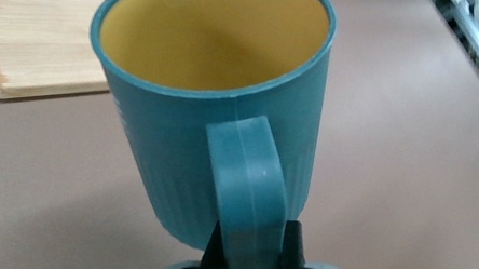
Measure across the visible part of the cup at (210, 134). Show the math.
Real size ≈ 6.6 cm
Opposite edges: (137, 162), (323, 93)
Size in pixels = √((323 - 137)² + (162 - 93)²) = 198 px
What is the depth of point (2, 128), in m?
0.268
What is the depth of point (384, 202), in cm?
54.4
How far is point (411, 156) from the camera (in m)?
0.671
